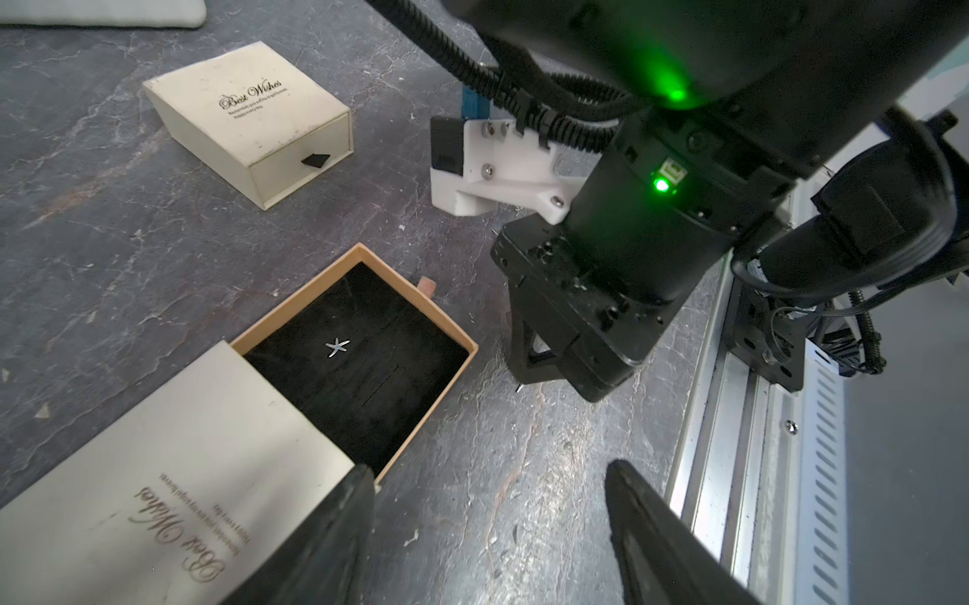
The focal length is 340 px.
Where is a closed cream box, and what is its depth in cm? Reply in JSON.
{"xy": [246, 119], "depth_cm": 20.0}
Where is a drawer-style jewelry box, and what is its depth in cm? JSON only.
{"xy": [182, 444], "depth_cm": 12.9}
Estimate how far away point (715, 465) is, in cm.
22.9
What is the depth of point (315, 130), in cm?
21.5
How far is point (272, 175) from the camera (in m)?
0.21
